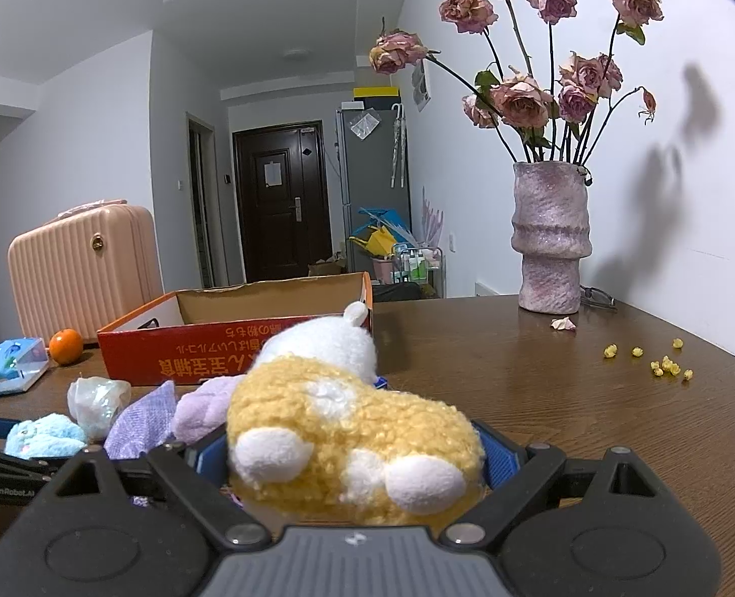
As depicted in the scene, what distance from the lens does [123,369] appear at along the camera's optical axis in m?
0.366

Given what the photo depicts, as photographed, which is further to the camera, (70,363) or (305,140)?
(305,140)

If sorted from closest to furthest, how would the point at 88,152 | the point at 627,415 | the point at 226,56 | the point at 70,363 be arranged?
1. the point at 627,415
2. the point at 70,363
3. the point at 88,152
4. the point at 226,56

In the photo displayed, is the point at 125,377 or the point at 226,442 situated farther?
the point at 125,377

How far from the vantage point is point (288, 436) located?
0.096 m

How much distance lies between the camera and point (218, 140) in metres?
3.950

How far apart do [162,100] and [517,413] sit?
335.0cm

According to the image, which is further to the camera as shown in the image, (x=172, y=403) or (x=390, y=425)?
(x=172, y=403)

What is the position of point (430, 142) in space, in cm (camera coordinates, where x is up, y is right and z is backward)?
(95.0, 38.3, -211.2)

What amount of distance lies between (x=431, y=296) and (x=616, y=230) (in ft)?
5.131

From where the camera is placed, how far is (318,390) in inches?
4.37

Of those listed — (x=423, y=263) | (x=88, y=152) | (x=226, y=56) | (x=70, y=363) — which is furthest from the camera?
(x=226, y=56)

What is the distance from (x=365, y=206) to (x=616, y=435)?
9.580 feet

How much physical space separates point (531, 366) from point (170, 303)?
528 mm

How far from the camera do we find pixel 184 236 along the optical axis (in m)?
3.074

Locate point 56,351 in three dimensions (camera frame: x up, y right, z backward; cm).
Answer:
(-6.9, -48.9, -43.7)

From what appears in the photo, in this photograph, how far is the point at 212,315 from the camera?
1.909 ft

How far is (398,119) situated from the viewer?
2.847m

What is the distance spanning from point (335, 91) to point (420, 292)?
4069mm

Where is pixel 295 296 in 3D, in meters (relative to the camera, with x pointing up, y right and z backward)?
(0.003, -0.112, -0.578)

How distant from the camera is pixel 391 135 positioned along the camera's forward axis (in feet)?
9.481

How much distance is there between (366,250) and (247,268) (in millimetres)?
2488

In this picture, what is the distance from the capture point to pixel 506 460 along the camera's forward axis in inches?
3.72
